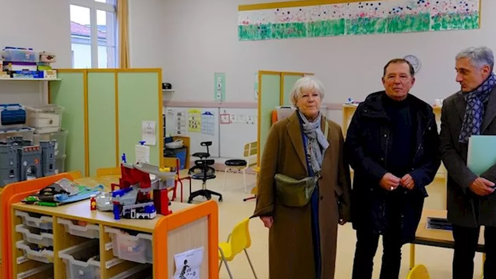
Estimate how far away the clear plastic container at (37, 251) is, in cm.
245.9
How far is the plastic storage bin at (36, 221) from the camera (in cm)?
242.6
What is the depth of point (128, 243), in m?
2.13
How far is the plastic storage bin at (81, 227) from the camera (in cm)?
222.9
